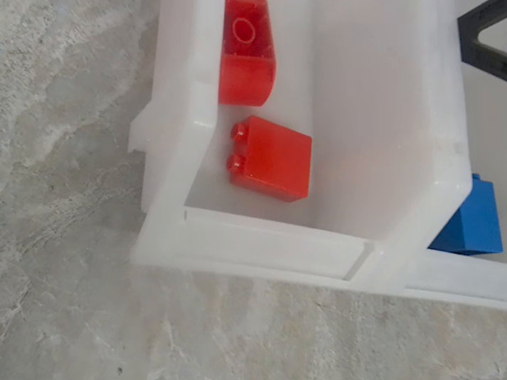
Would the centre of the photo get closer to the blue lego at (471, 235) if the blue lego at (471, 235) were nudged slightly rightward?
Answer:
no
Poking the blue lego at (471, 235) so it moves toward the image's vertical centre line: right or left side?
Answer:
right
